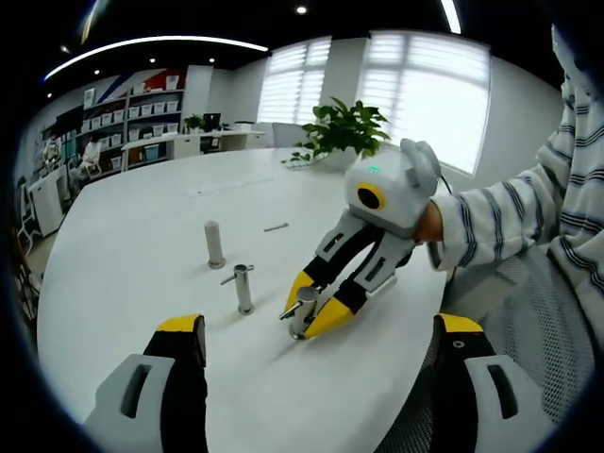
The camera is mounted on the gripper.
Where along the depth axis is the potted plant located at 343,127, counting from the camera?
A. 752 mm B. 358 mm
A.
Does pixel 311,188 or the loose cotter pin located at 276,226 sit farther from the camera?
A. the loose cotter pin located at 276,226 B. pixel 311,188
B.
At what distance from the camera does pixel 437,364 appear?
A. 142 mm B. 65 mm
B.
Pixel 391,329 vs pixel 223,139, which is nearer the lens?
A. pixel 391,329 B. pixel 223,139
A.
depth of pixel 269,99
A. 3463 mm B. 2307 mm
A.
